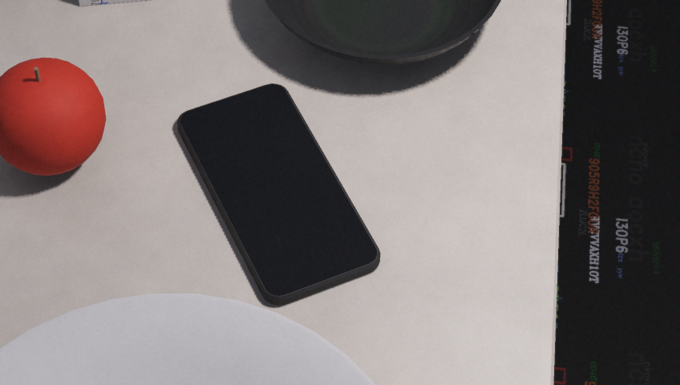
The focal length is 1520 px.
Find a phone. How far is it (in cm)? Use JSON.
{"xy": [277, 194], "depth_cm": 88.9}
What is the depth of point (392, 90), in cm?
95.1
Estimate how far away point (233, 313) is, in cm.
82.1
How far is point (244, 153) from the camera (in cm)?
90.7
